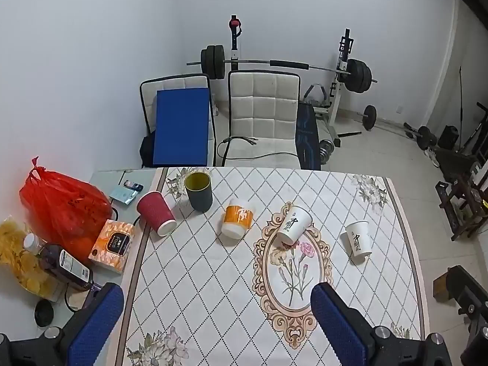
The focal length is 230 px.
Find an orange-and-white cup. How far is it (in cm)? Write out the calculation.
Pixel: (238, 218)
Endpoints: (233, 239), (242, 199)
Apparent span = √((242 − 233)² + (239 − 199)²) = 41 px
True span ≈ 10.1 cm
Depth = focal length × true span / apparent span = 230 × 10.1 / 41 = 56.7 cm
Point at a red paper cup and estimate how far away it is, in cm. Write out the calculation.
Pixel: (152, 207)
Endpoints: (144, 195), (171, 232)
Apparent span = √((171 − 144)² + (232 − 195)²) = 46 px
True span ≈ 12.4 cm
Depth = focal length × true span / apparent span = 230 × 12.4 / 46 = 62.0 cm
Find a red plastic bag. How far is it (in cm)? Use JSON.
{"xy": [70, 211], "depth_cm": 51.7}
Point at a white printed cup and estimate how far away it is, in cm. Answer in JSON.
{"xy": [357, 231], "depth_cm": 50.9}
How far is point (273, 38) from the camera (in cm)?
151.5
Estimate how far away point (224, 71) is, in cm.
162.3
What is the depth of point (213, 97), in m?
2.081
